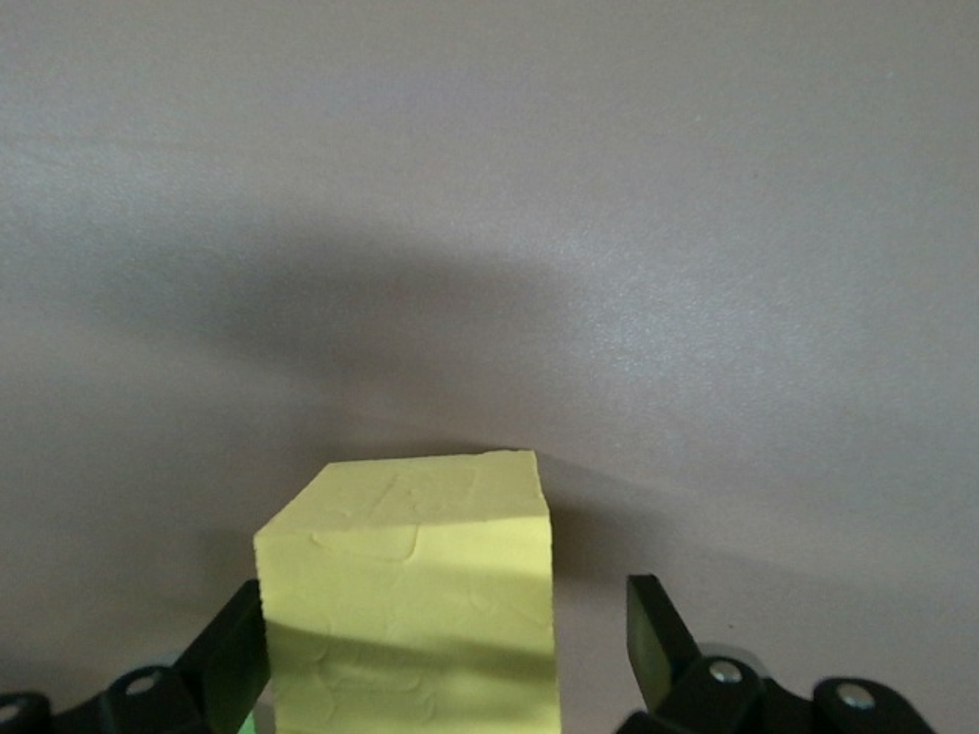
What's the horizontal offset of the yellow block near (412,597) from the tool tip in this view (centimetres)? Reply in plain English.
Answer: I'd say 0.6 cm to the left.
